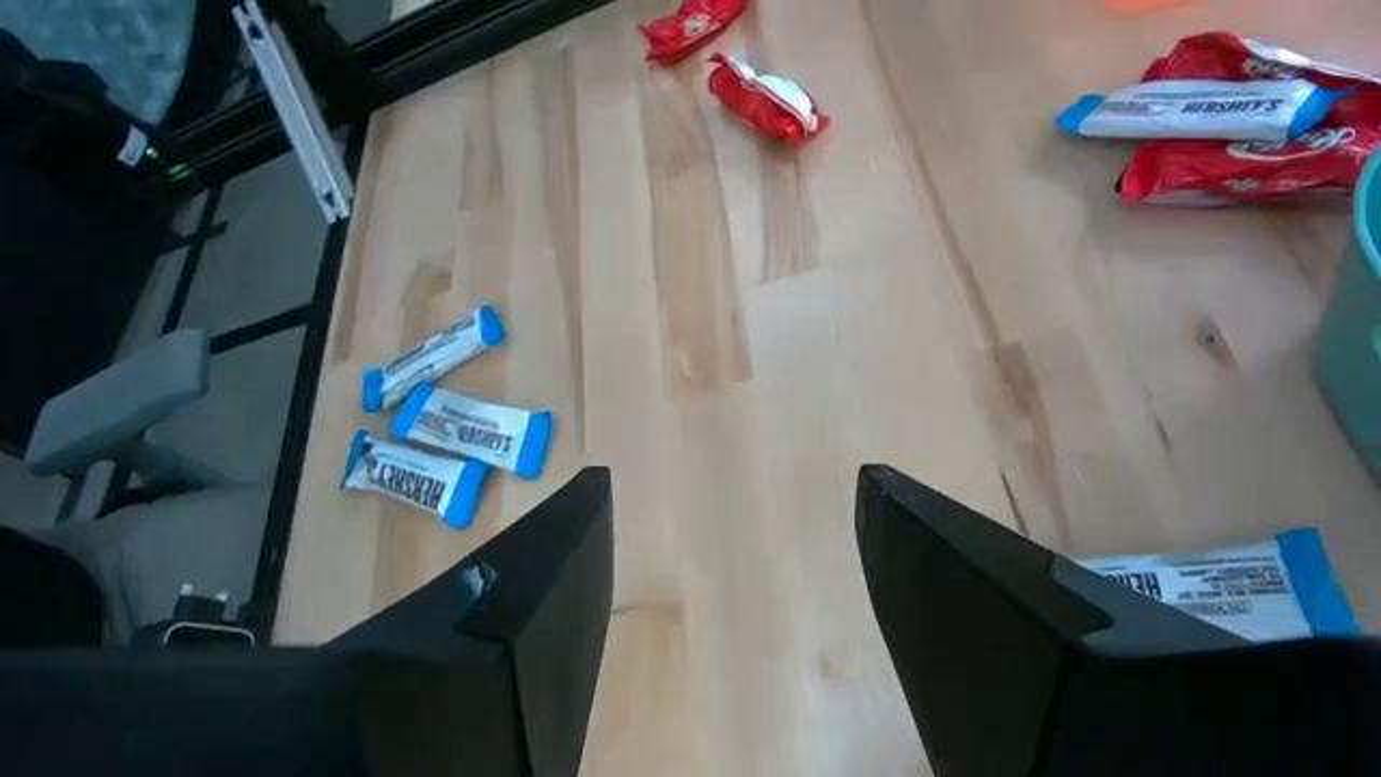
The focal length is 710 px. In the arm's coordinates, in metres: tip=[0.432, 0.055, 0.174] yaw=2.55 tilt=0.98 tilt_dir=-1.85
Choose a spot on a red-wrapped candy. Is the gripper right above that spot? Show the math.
Red-wrapped candy: pixel (769, 100)
Where the gripper would land: (919, 674)
Error right in the image ≈ -0.025 m
Error up in the image ≈ 0.274 m
Image right, in the arm's axes = (cos(yaw), sin(yaw)) = (cos(2.55), sin(2.55)) = (-0.830, 0.558)
Image up, in the arm's axes = (-sin(yaw), cos(yaw)) = (-0.558, -0.830)
Move = error right × image right + error up × image up = -0.025 × (-0.830, 0.558) + 0.274 × (-0.558, -0.830) = (-0.132, -0.241) m
Goal = tip + move = (0.432, 0.055) + (-0.132, -0.241) = (0.300, -0.186) m
Distance to move = √((-0.132)² + (-0.241)²) = 0.275 m
Lined up (within 0.02 m)? 0.275 ≥ 0.02, so no
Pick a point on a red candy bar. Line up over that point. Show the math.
Red candy bar: pixel (678, 33)
Where the gripper would land: (919, 674)
Error right in the image ≈ -0.078 m
Error up in the image ≈ 0.367 m
Image right, in the arm's axes = (cos(yaw), sin(yaw)) = (cos(2.55), sin(2.55)) = (-0.830, 0.558)
Image up, in the arm's axes = (-sin(yaw), cos(yaw)) = (-0.558, -0.830)
Move = error right × image right + error up × image up = -0.078 × (-0.830, 0.558) + 0.367 × (-0.558, -0.830) = (-0.140, -0.348) m
Goal = tip + move = (0.432, 0.055) + (-0.140, -0.348) = (0.292, -0.293) m
Distance to move = √((-0.140)² + (-0.348)²) = 0.375 m
Lined up to begin with (within 0.02 m)? 0.375 ≥ 0.02, so no
